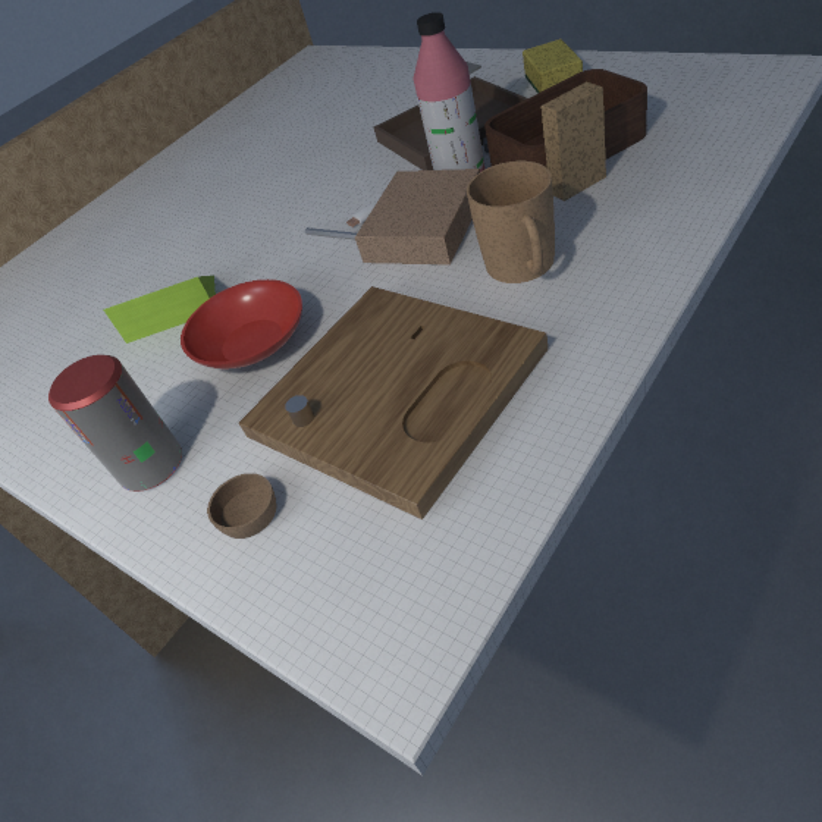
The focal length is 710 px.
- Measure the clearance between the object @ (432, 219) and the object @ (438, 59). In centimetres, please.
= 1.2
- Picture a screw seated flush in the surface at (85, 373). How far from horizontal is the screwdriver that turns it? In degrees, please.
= 90
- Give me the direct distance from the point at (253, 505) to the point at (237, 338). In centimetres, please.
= 24.2
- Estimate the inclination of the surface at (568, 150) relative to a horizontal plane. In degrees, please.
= 90
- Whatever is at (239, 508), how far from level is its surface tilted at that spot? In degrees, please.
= 0
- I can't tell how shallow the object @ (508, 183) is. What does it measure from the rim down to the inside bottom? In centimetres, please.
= 9.0
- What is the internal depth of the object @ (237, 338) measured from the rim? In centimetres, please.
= 3.1
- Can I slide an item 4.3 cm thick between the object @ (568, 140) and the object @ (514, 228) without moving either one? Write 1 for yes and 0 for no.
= 1
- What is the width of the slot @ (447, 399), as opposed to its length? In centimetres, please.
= 5.4
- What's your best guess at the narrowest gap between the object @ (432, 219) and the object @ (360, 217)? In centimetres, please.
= 2.1
